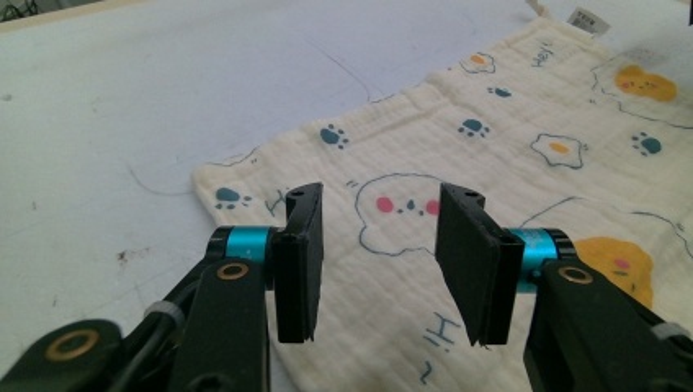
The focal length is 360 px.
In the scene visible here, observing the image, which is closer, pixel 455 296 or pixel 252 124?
pixel 455 296

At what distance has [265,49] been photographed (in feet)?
0.834

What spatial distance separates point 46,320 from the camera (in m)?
0.128

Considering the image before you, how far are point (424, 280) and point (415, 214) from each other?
1.29 inches

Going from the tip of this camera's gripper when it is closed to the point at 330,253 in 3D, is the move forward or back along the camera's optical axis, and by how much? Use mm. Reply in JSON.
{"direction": "forward", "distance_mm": 36}

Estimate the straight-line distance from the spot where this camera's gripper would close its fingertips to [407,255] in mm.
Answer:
45

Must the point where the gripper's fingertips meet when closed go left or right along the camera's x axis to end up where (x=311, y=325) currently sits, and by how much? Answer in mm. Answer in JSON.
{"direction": "left", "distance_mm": 18}

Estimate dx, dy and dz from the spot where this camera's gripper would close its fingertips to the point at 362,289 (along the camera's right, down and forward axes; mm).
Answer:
(-4, 31, 26)

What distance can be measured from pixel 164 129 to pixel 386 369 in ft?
0.554

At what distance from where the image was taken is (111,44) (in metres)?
0.255

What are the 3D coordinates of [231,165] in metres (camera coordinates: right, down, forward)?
(-0.058, -0.015, 0.181)

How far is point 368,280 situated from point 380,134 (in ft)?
0.291

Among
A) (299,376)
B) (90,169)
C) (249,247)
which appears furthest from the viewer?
(90,169)

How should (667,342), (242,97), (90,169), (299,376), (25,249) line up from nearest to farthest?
(667,342) < (299,376) < (25,249) < (90,169) < (242,97)

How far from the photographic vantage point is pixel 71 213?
0.524ft

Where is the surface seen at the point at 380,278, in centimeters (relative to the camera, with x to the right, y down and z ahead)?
(1.4, 3.4, 14.2)

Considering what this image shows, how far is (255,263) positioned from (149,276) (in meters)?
0.094

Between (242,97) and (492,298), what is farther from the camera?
(242,97)

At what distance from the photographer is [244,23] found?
279mm

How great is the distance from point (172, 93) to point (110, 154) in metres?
0.056

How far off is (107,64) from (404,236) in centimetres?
23.2

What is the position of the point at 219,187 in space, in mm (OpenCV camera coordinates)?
(-61, -4, 172)

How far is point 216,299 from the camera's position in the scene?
0.061 meters

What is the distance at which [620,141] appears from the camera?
0.204 m

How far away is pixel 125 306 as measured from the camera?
0.133m

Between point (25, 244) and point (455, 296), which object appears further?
point (25, 244)

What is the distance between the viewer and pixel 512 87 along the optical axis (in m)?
0.235
